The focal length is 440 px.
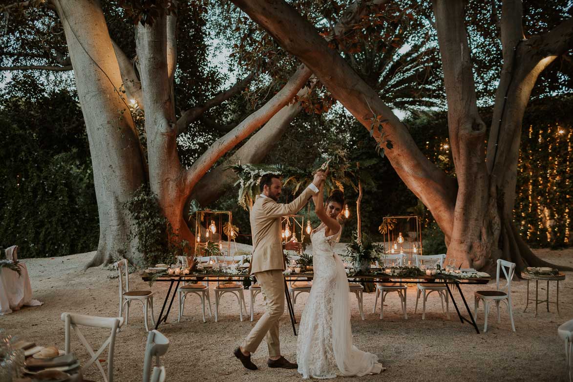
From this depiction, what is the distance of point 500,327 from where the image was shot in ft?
17.7

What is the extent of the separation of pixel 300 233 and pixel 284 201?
2.64m

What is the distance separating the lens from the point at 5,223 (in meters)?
11.8

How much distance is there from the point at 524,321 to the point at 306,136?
912 cm

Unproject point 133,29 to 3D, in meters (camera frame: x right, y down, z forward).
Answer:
(-4.26, -4.48, 12.11)

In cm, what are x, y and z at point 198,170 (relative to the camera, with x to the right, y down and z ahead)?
(-198, -46, 976)

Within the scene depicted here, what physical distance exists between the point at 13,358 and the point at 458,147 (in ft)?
26.3

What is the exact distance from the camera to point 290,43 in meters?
6.60

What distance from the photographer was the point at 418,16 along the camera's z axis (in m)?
11.6

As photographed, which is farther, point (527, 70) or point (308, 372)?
point (527, 70)

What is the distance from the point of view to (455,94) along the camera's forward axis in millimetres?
8164

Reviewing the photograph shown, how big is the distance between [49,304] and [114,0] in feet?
27.0

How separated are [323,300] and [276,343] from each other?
0.66 metres

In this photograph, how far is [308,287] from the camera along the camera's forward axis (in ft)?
19.6

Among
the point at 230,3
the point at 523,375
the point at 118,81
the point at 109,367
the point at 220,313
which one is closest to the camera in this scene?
the point at 109,367

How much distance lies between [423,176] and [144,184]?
610 cm

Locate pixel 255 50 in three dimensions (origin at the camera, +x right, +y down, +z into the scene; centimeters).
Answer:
(-60, -270, 836)

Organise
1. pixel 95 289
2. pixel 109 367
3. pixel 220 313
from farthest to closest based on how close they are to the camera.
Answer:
pixel 95 289 > pixel 220 313 > pixel 109 367

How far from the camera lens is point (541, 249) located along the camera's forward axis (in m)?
11.4

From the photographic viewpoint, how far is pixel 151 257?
9422mm

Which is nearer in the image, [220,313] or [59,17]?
[220,313]

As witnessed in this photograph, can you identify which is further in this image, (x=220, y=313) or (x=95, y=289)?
(x=95, y=289)

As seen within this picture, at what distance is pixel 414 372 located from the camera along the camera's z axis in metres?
3.89
